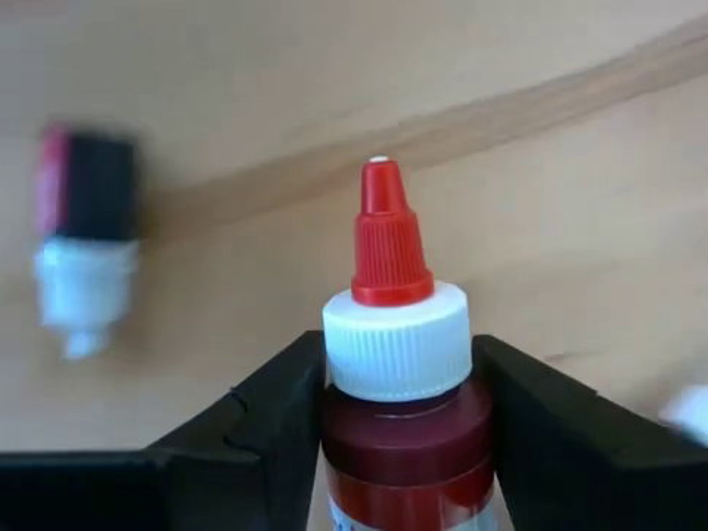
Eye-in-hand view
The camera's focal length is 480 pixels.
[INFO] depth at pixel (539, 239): 0.130 m
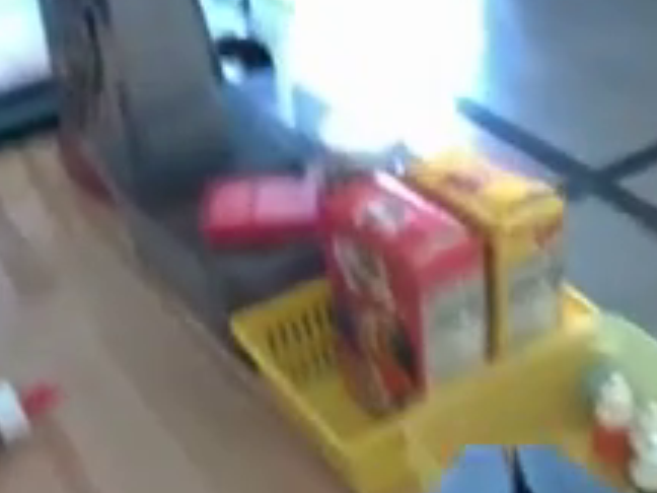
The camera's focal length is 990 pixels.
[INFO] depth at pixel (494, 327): 0.451 m
